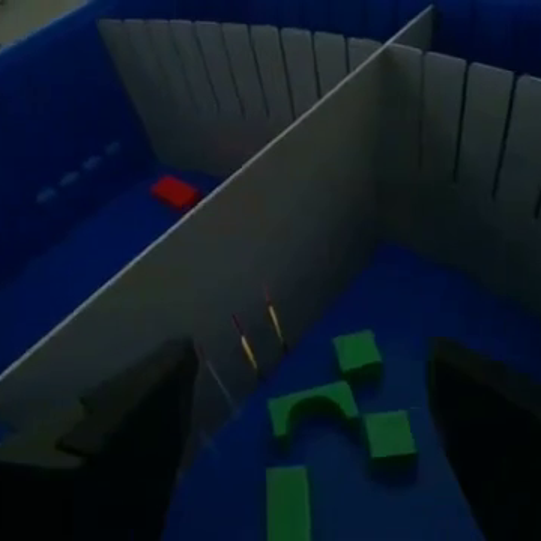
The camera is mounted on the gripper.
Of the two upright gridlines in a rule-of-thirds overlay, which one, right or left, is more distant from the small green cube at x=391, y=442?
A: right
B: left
B
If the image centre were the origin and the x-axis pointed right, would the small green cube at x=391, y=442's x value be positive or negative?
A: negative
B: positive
B
